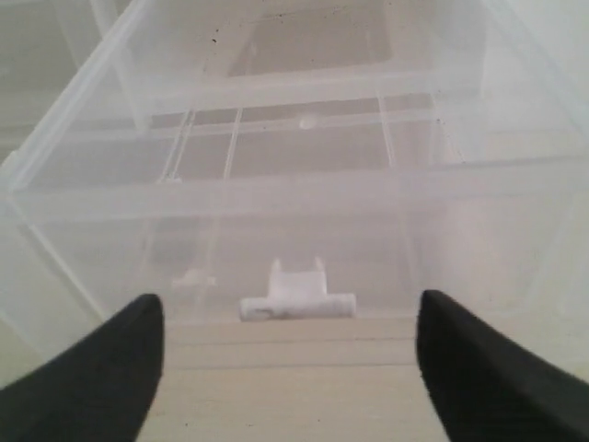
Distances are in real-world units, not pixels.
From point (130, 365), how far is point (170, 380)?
0.687 ft

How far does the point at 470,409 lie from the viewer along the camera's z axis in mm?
90

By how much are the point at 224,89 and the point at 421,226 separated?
14.9cm

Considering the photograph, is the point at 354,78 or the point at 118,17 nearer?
the point at 118,17

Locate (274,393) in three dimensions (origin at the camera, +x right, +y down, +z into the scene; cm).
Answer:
(-1.1, 11.4, 27.2)

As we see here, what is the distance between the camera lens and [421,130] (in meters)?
0.246

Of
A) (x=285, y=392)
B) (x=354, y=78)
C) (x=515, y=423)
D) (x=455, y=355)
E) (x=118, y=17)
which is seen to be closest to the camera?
(x=515, y=423)

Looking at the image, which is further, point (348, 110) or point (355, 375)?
point (355, 375)

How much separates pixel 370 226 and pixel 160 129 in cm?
14.0

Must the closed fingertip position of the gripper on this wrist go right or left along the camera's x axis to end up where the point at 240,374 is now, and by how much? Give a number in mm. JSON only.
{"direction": "left", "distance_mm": 32}

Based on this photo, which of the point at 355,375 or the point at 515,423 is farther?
the point at 355,375

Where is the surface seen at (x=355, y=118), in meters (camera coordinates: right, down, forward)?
(0.034, -0.045, 0.245)

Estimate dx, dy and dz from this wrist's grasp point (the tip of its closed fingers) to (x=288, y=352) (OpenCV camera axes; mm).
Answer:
(-3, 65, 174)

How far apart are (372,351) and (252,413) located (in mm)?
82

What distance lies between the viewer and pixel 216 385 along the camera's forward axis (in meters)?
0.281

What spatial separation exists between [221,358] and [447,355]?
224 millimetres

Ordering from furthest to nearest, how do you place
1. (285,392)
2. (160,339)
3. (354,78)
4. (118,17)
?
(285,392) → (354,78) → (118,17) → (160,339)

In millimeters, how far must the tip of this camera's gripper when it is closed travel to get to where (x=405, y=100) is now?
154

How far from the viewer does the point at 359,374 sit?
0.275 m

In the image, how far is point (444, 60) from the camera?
23.1 centimetres

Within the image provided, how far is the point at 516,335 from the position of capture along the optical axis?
0.931 feet

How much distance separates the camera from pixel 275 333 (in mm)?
307

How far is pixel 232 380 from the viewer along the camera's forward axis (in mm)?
282

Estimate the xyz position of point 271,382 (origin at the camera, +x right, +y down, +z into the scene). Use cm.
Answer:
(-1.4, 11.0, 27.8)

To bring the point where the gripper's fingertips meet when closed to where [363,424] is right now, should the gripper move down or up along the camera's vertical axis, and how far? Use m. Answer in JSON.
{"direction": "down", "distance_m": 0.089}

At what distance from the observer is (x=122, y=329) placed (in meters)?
0.094

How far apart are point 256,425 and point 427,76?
0.691 feet
